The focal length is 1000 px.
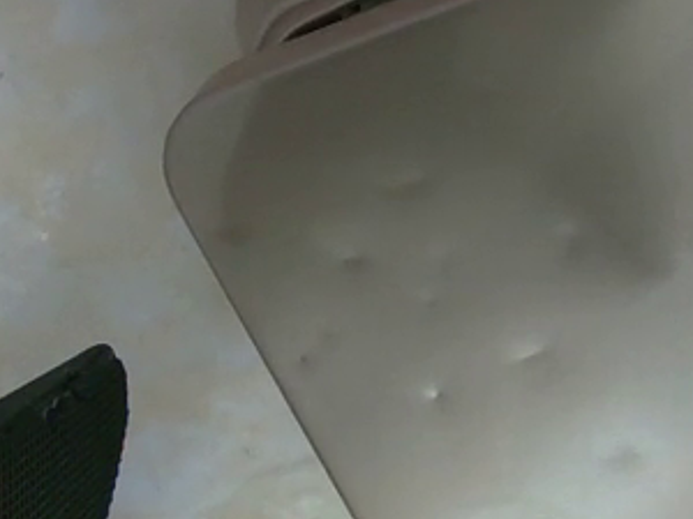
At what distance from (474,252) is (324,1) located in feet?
0.244

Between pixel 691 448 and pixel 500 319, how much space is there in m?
0.043

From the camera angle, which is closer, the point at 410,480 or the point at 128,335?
the point at 410,480

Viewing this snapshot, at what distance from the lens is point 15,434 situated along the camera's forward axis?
0.110 metres

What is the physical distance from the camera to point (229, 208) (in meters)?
0.160

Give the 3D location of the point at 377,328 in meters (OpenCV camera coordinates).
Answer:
(0.005, 0.011, 0.166)

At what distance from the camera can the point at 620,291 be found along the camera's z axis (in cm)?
16.0

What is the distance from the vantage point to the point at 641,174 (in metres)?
0.151

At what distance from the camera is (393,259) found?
161 millimetres

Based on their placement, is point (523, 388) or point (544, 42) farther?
point (523, 388)

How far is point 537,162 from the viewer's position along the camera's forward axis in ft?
0.498

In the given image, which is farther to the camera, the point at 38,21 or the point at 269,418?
the point at 269,418

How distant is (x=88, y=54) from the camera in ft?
0.733

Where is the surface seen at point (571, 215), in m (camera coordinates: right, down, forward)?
(0.035, -0.007, 0.155)

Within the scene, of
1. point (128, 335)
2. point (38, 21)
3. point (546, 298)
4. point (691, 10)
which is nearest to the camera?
point (691, 10)

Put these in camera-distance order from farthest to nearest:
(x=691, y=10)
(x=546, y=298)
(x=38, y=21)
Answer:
(x=38, y=21)
(x=546, y=298)
(x=691, y=10)

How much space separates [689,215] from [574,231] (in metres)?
0.018

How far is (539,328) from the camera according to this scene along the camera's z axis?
0.163m

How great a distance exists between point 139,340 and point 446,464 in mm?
105

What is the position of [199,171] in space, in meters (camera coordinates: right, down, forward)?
(-0.023, -0.014, 0.158)

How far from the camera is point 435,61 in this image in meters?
0.146

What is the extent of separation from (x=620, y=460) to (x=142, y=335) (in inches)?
5.04

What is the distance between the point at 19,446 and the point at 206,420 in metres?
0.156
